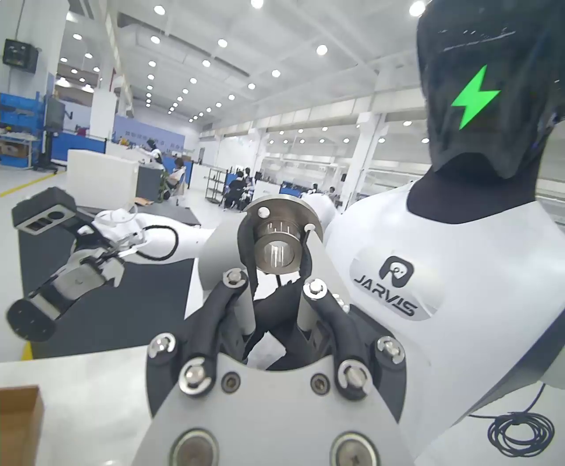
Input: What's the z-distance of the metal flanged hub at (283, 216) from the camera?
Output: 0.13 metres.
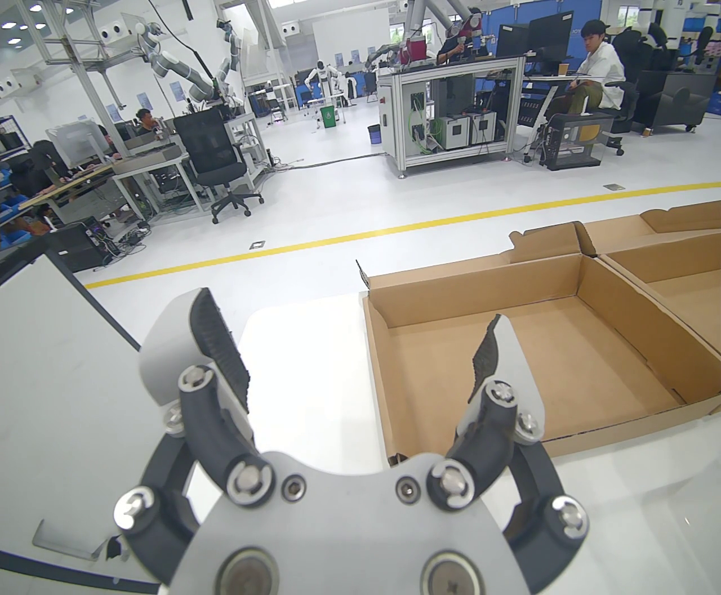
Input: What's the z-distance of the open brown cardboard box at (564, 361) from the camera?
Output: 0.32 metres.
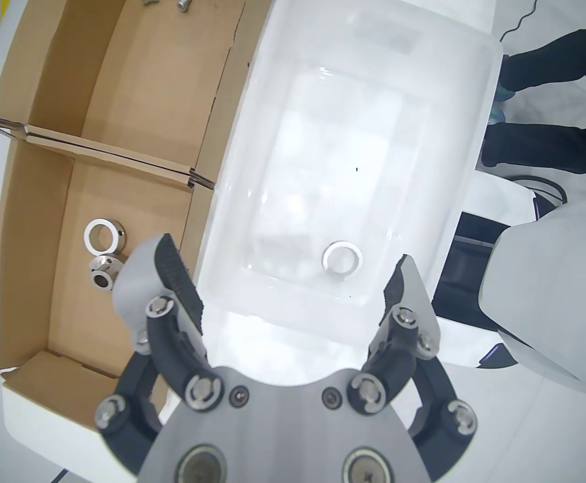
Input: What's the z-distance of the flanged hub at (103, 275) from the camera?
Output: 0.26 metres.
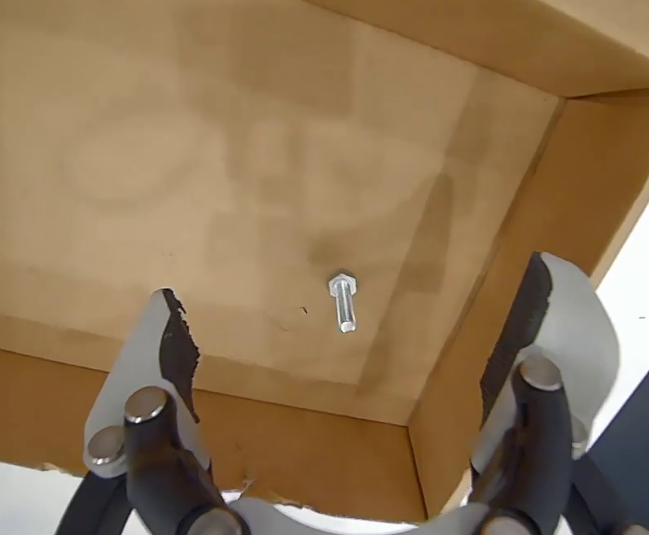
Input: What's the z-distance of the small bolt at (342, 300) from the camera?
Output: 0.20 metres.
